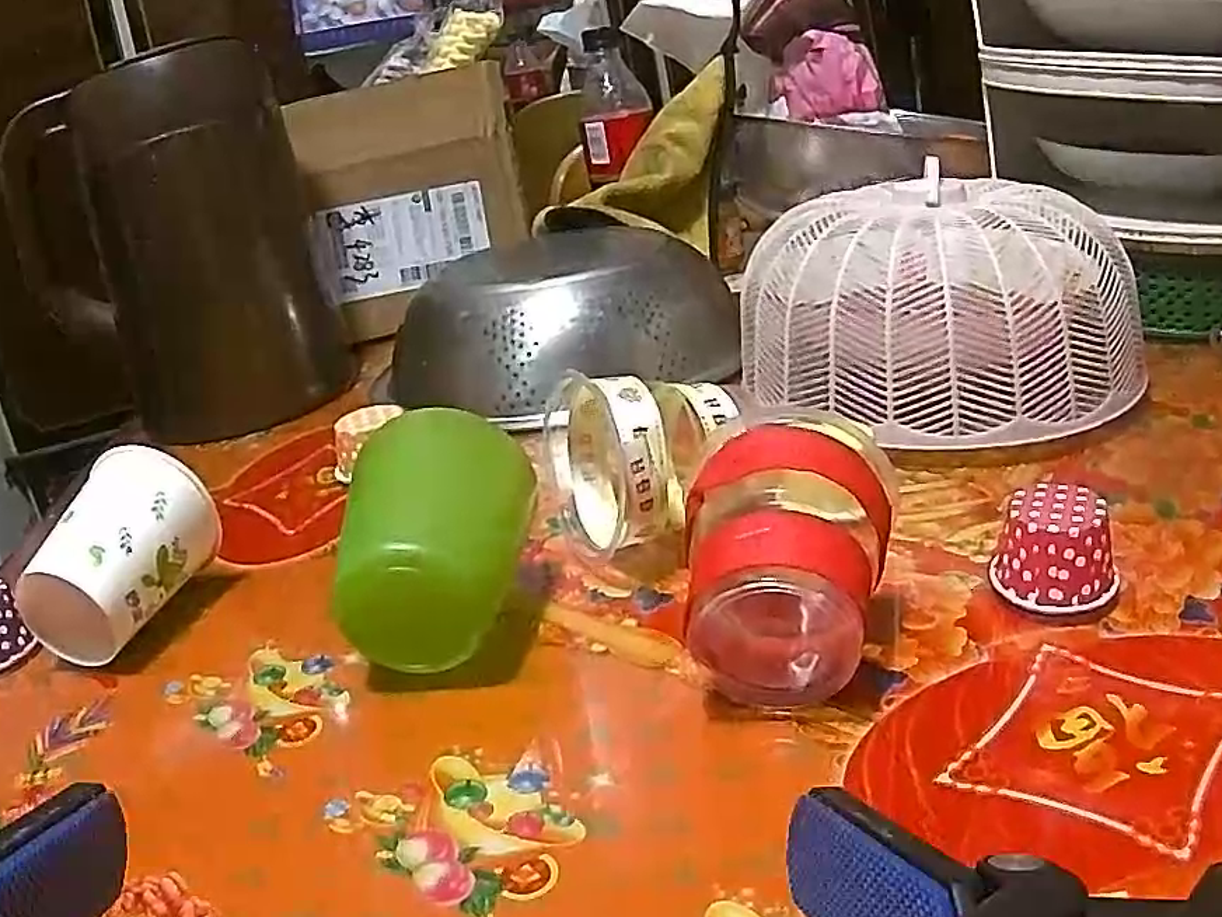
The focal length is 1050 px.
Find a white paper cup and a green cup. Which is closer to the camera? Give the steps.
White paper cup: at (119, 554), depth ≈ 40.4 cm
Green cup: at (426, 557), depth ≈ 33.9 cm
Compare the depths: 33.9 < 40.4
Closer: green cup
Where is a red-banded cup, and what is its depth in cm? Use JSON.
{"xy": [779, 557], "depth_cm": 28.1}
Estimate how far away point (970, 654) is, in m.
0.309
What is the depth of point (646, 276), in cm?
57.9
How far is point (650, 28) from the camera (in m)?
0.756
